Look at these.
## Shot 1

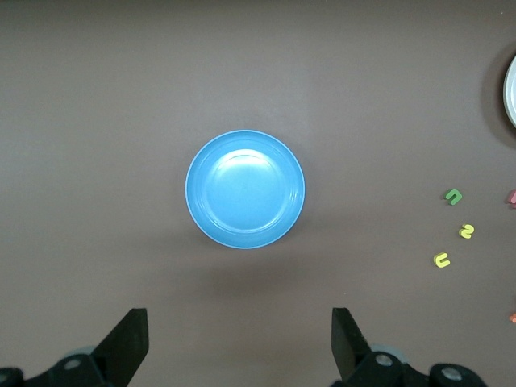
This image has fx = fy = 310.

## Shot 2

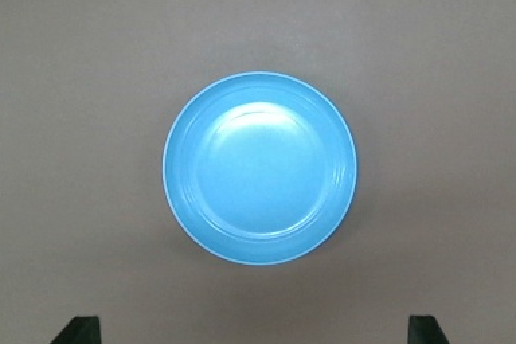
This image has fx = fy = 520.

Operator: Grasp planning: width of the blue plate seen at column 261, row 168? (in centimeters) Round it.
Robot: 20 cm
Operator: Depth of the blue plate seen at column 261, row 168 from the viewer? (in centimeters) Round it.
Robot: 55 cm
